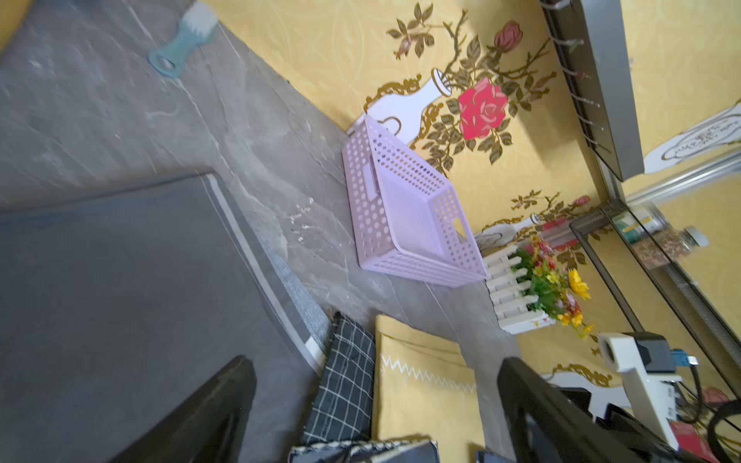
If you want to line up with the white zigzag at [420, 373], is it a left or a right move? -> right
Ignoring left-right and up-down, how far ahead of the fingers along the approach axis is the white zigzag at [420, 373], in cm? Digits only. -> 17
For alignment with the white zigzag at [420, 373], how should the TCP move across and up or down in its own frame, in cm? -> 7 to the right / 24 down
